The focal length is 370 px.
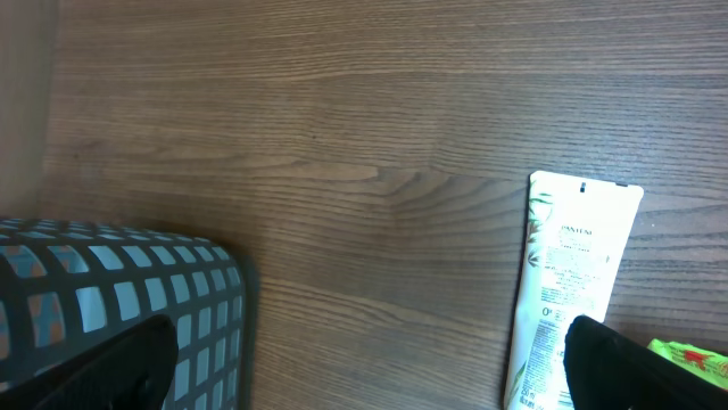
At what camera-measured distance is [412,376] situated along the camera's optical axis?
1.088ft

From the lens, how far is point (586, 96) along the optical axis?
0.291m

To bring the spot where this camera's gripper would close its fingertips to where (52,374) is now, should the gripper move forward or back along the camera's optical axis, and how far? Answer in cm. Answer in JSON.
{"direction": "back", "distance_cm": 3.2}

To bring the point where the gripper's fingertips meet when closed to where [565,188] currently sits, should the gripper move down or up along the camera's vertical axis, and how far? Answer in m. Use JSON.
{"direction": "up", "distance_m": 0.047}

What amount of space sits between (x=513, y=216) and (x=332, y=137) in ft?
0.592

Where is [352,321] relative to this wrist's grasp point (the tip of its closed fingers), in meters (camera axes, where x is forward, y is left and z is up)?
(0.255, 0.012, -0.076)

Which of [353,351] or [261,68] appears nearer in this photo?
[353,351]

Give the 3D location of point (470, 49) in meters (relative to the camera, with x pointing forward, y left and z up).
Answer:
(0.320, -0.091, 0.136)

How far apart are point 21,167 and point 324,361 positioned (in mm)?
510

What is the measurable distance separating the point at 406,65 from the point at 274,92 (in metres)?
0.139

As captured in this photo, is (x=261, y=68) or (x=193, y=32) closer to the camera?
(x=261, y=68)

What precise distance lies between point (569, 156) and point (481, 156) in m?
0.067

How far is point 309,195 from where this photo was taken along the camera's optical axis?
367mm

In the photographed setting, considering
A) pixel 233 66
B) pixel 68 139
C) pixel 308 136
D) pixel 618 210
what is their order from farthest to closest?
1. pixel 68 139
2. pixel 233 66
3. pixel 308 136
4. pixel 618 210

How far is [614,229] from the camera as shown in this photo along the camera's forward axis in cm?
27.1

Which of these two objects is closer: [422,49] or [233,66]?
[422,49]

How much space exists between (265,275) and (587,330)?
33.8 cm

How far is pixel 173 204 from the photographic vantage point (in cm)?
42.3

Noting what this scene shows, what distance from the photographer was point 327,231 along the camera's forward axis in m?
0.360

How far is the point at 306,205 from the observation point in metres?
0.368

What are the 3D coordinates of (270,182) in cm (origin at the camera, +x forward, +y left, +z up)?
(38.2, 9.8, 2.4)

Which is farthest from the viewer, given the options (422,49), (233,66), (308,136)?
(233,66)

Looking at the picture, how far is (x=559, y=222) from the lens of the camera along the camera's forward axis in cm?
28.0

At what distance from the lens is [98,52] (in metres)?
0.466

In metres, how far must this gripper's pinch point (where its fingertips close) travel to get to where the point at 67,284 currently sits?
0.181

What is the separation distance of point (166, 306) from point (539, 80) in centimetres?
33.0

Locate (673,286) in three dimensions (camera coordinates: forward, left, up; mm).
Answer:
(271, -229, -59)
